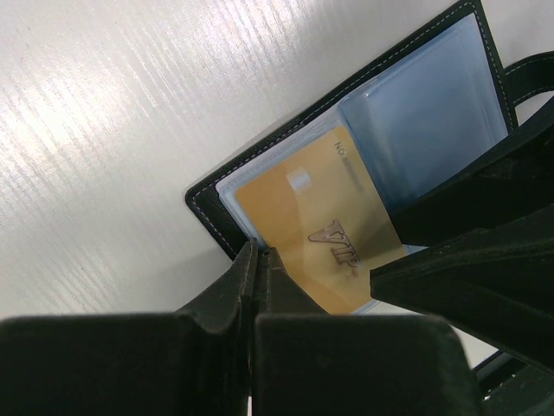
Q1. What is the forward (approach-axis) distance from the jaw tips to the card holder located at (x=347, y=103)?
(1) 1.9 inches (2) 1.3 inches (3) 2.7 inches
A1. (1)

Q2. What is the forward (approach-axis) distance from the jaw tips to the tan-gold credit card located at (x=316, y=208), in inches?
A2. 0.6 inches.

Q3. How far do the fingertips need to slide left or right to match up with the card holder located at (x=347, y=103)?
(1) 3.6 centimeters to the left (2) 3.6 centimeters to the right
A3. (2)

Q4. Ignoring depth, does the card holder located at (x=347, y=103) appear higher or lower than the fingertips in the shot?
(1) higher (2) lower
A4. (1)

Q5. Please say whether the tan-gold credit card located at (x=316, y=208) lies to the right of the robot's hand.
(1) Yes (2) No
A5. (1)

